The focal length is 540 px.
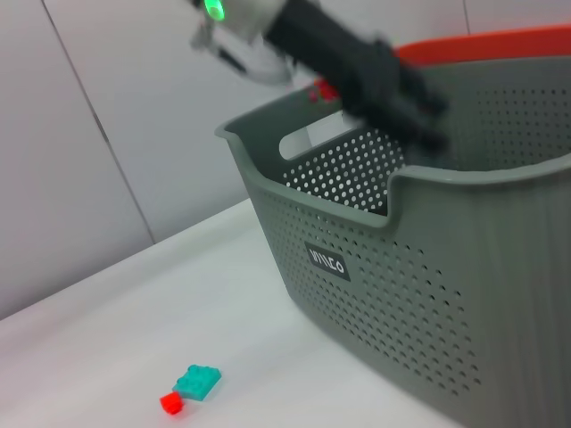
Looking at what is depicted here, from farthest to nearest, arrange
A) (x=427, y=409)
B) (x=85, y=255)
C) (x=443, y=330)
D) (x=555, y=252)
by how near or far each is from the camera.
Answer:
1. (x=85, y=255)
2. (x=427, y=409)
3. (x=443, y=330)
4. (x=555, y=252)

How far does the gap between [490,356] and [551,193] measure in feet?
0.337

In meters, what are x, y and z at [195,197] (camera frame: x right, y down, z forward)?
(-0.157, -0.032, 0.896)

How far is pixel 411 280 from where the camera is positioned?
312 mm

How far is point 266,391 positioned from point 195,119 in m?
0.527

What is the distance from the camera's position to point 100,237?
843 millimetres

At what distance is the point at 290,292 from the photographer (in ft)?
1.748

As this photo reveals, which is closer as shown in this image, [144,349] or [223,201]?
[144,349]

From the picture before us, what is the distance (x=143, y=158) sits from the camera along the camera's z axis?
0.844m

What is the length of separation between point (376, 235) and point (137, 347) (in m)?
0.360

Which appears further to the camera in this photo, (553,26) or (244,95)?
(244,95)

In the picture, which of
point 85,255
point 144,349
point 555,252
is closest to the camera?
point 555,252

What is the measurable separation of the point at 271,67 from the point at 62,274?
1.519 ft

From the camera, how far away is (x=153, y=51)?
0.811 m

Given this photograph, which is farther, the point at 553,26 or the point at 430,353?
the point at 553,26

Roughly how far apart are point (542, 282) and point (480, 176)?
6.3 cm

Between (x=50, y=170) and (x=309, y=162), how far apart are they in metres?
0.425

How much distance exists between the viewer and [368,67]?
41.9 cm

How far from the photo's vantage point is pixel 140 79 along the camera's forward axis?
0.814 meters

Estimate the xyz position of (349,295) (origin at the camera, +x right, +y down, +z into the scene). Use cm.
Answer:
(4.3, 5.8, 39.4)

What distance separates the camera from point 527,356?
0.277 m

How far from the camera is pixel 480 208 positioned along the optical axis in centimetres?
24.3

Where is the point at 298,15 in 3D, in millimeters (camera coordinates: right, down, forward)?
(6, -149, 403)
